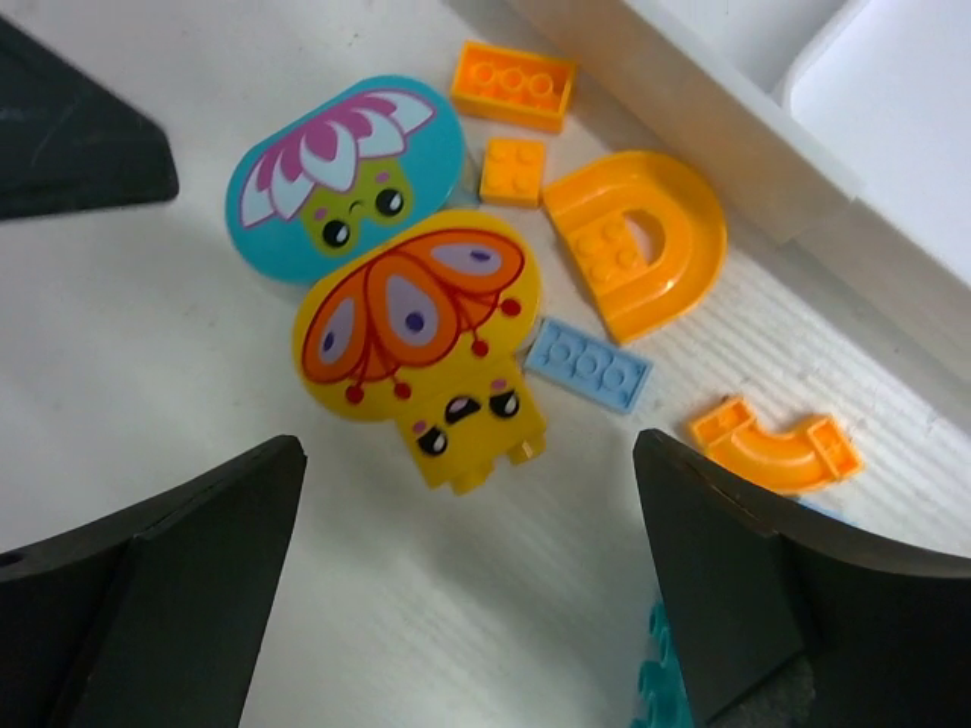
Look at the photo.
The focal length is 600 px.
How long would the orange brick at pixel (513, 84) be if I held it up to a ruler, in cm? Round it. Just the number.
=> 3
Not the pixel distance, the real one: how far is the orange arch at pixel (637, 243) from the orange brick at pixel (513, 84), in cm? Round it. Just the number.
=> 6
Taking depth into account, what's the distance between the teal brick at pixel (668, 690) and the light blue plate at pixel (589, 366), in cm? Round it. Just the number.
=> 9
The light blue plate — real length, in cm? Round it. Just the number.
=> 3
